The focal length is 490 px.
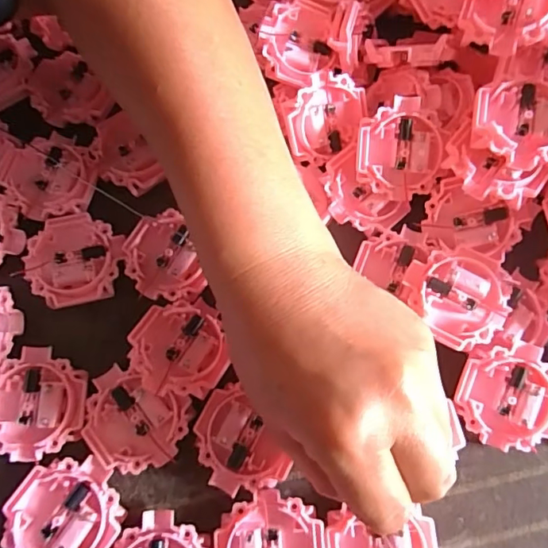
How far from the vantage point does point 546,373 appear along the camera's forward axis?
0.247 metres

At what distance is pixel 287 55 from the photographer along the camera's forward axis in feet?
0.958

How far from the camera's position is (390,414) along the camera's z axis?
17.3 centimetres

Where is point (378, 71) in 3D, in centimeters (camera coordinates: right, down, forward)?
(6.6, -12.8, 30.5)

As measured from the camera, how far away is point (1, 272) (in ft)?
0.899

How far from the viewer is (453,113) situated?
278 mm

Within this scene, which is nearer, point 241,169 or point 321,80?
point 241,169

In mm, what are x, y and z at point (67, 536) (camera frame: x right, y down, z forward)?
(-97, 123, 234)

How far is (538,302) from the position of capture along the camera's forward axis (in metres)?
0.265

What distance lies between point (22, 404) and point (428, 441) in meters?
0.200

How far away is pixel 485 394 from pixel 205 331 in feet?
0.497

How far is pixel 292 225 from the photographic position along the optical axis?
0.211 metres

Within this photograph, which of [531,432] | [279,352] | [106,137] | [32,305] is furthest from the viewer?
[106,137]

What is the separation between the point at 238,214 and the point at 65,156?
147 millimetres

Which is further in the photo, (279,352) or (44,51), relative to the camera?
(44,51)

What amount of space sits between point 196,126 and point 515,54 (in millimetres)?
174

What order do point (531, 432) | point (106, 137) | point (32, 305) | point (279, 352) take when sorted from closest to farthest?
1. point (279, 352)
2. point (531, 432)
3. point (32, 305)
4. point (106, 137)

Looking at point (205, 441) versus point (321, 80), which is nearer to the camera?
point (205, 441)

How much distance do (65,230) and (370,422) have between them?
0.203m

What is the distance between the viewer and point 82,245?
10.97 inches

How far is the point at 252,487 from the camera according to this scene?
0.243m

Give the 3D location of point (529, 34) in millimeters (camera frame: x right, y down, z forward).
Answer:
(129, -121, 242)

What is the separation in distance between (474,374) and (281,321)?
0.122m
